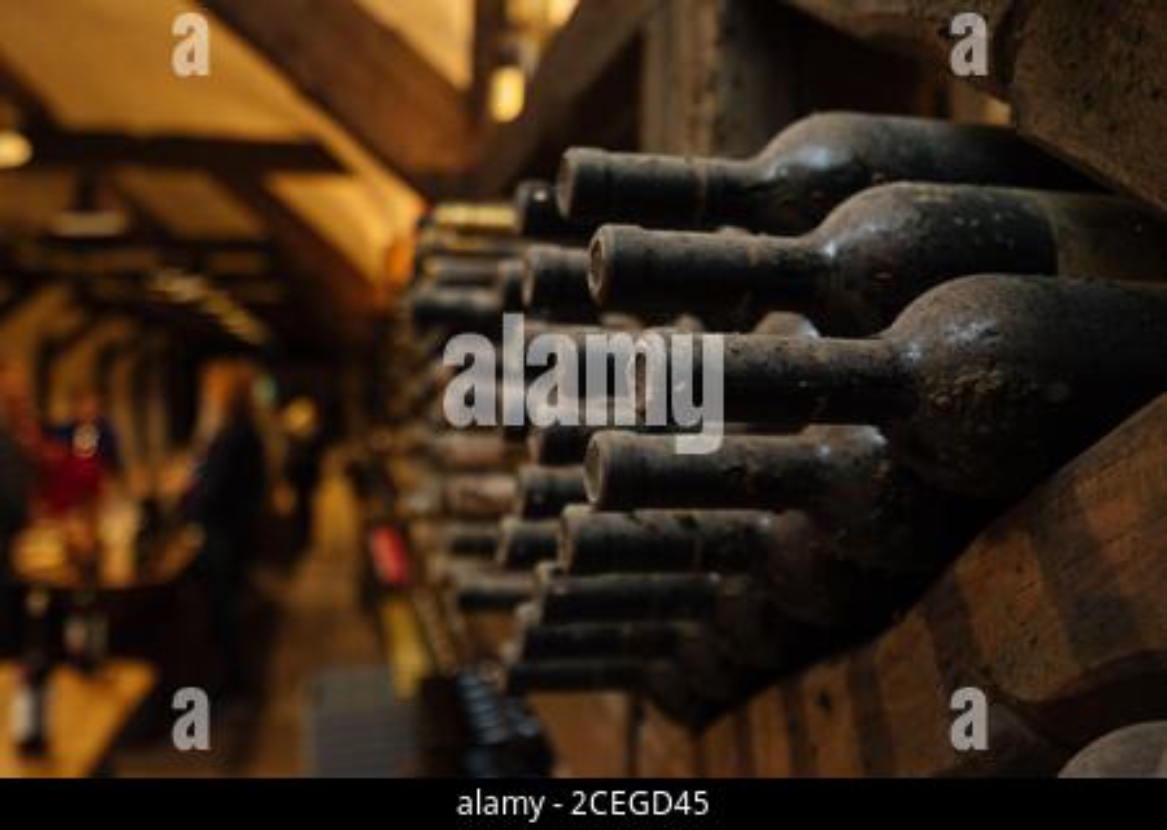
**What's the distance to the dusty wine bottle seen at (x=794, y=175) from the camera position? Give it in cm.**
Approximately 66.8 centimetres.

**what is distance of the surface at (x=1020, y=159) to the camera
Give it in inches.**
Approximately 27.0 inches.

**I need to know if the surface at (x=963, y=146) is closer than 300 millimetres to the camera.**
No.

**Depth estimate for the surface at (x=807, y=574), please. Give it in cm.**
Approximately 67.2 centimetres.

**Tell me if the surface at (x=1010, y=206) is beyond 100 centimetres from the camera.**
No.

